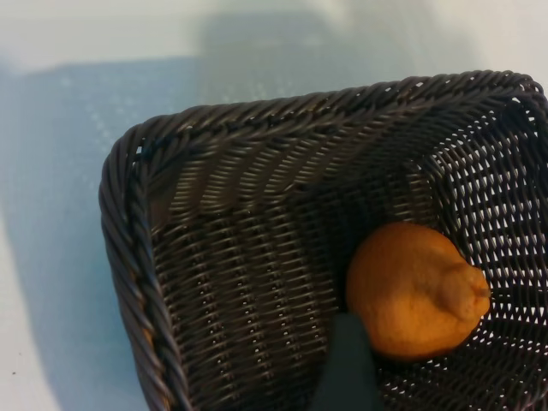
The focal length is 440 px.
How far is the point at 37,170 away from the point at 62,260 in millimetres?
40

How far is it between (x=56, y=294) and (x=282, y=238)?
0.105 meters

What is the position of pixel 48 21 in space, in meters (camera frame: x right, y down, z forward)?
(-0.101, -0.075, 0.195)

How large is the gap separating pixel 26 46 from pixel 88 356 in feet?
0.452

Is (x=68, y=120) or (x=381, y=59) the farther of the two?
(x=381, y=59)

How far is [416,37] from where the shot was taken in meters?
0.284

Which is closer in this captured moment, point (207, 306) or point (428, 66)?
point (207, 306)

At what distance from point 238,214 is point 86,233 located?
0.069 m

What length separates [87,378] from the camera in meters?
0.198

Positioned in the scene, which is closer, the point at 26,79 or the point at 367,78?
the point at 26,79

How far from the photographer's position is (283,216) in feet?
0.738

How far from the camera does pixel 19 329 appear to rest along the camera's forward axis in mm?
187

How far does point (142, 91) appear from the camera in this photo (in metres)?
0.211

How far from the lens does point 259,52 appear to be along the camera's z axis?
9.33 inches

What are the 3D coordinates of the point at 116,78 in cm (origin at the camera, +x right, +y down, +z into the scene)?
(-7.6, -5.4, 20.6)

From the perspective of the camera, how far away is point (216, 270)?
0.678ft

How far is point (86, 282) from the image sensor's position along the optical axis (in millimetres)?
199

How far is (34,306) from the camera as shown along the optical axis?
190 mm

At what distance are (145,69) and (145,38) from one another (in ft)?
0.049

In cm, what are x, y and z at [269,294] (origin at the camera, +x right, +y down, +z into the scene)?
(-0.5, 4.9, 21.8)
